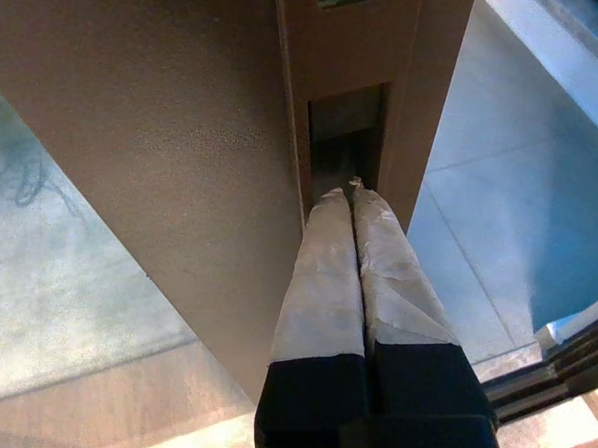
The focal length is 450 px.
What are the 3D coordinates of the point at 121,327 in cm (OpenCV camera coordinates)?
(-48.3, 28.1, 121.7)

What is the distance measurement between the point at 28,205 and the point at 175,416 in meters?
0.833

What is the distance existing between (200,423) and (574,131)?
1.504 m

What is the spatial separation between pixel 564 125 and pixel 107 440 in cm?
169.9

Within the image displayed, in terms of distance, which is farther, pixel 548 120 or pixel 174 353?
pixel 548 120

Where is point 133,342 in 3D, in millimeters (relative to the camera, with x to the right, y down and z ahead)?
(-441, 318, 1194)

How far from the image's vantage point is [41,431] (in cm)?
109.1

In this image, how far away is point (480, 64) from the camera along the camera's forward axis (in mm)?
1692

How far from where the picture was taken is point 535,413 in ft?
3.398

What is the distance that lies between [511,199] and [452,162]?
0.721 ft

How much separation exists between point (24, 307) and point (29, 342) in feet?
0.349

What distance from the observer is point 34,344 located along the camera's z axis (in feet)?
3.936

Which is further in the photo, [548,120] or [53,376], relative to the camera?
[548,120]

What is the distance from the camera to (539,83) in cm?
162.9

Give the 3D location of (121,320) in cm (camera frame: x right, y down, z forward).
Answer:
(-48.7, 26.5, 122.8)

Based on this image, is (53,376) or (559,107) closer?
(53,376)

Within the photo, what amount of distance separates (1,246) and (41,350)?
37.8cm

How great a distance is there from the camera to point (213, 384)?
113.5 centimetres

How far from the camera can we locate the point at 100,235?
4.452ft

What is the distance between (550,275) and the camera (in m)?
1.254

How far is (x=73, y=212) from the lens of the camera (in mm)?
1406
